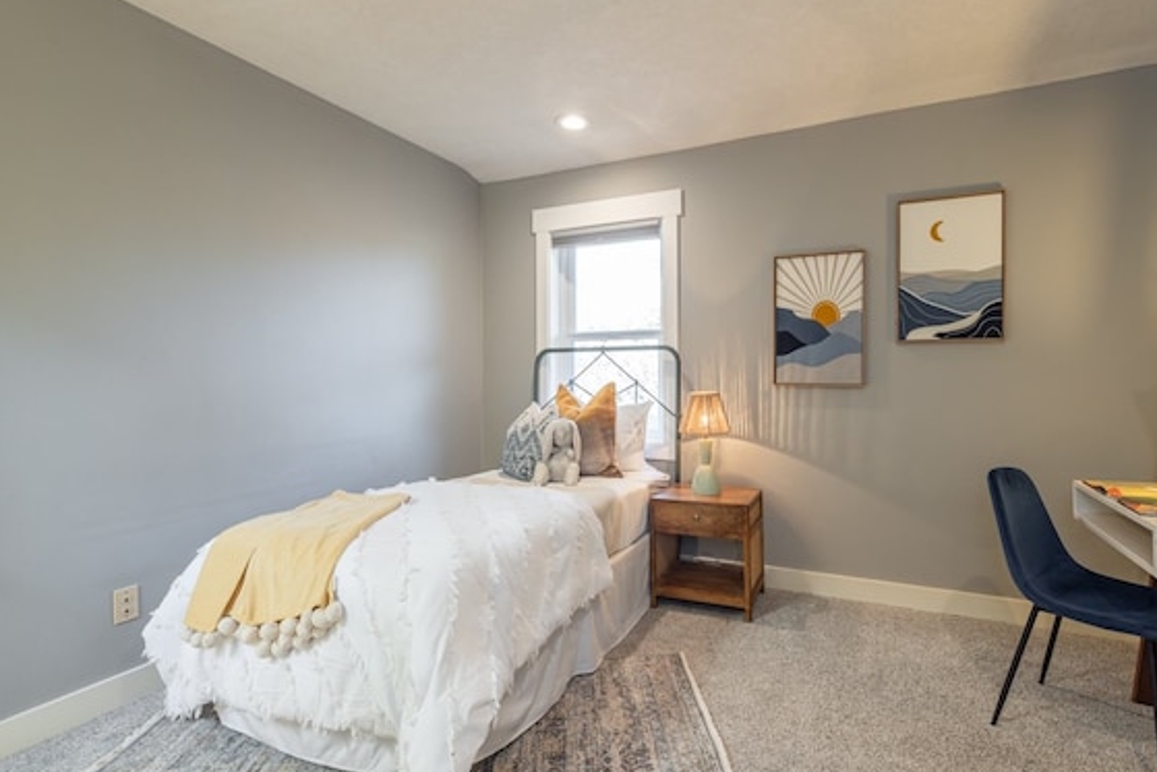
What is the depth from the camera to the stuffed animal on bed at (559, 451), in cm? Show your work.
Edges: (556, 417), (556, 483)
Actual span across the line of sight: about 33.1 cm
Span in pixels = 483 - 417 = 66 px
Focal length: about 530 px
Depth = focal length * actual span / span in pixels = 530 * 33.1 / 66 = 265.8 cm
